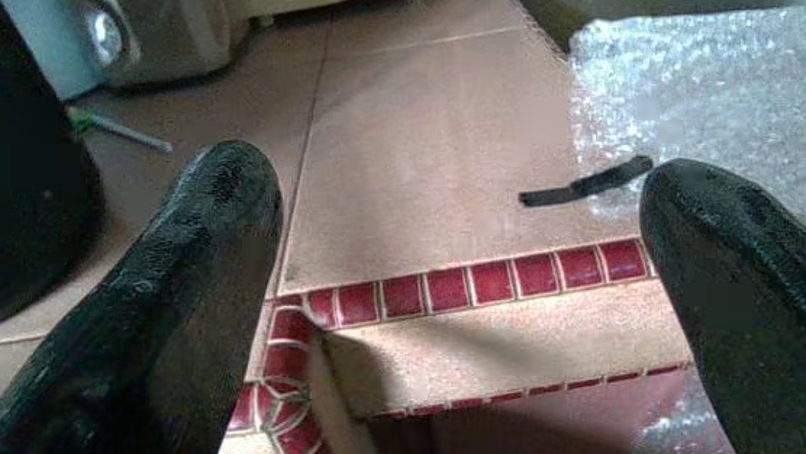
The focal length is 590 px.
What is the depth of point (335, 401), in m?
0.253
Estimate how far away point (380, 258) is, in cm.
26.5
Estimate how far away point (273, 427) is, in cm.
21.0
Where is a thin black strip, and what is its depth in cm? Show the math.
Pixel: (587, 183)
Opposite edges: (522, 205), (652, 164)
Size in the image = sqrt((652 - 522)**2 + (205 - 164)**2) = 136 px
Actual size ~ 6.3 cm
Distance = focal length * actual size / size in the image = 590 * 6.3 / 136 = 27.3 cm
